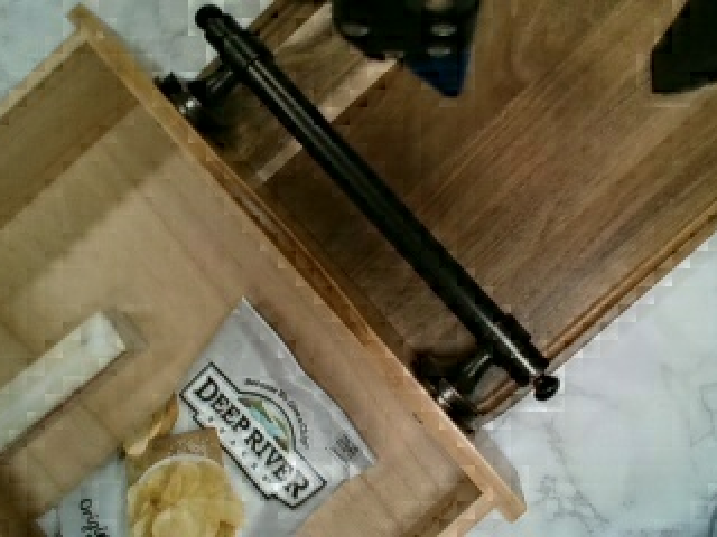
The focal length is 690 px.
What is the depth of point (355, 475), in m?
0.42
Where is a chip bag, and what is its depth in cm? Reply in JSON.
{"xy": [216, 446], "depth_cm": 41.0}
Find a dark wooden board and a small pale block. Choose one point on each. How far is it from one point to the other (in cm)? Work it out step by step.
Dark wooden board: pixel (610, 191), depth ≈ 45.0 cm
Small pale block: pixel (39, 388), depth ≈ 42.1 cm
Gap across the image ≈ 37.5 cm
Depth gap = 45.0 - 42.1 = 2.9 cm
Straight-line distance = sqrt(gap across the image^2 + depth gap^2) = sqrt(37.5^2 + 2.9^2) = 37.6 cm
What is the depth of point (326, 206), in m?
0.47
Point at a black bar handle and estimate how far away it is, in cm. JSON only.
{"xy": [386, 211], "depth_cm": 39.0}
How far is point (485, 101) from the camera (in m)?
0.46
